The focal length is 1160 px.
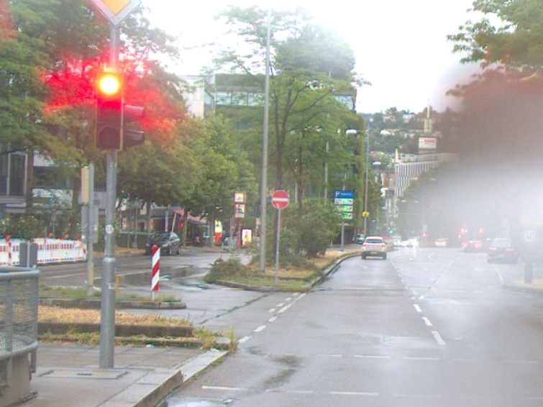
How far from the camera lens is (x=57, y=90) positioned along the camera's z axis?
63.9 metres

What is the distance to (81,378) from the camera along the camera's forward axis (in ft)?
39.3

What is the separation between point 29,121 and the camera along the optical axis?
56287 millimetres

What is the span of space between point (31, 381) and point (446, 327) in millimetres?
13207

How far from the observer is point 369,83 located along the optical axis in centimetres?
4838

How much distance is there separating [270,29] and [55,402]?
3564cm

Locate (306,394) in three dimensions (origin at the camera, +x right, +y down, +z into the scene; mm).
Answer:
(368, 1928, 12260)

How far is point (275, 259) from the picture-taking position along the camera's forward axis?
4867cm

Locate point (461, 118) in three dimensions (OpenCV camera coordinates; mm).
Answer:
(6824, -2949, 41542)

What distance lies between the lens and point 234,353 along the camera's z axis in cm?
1669

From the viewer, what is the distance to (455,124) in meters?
41.8

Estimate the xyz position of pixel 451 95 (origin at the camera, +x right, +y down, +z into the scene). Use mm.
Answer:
(7288, -4167, 46897)

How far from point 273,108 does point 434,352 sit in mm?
34675

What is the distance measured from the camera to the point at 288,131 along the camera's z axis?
191ft

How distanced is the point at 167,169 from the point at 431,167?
41.4 metres

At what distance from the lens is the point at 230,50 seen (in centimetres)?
4930

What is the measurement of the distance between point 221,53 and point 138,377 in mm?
38373
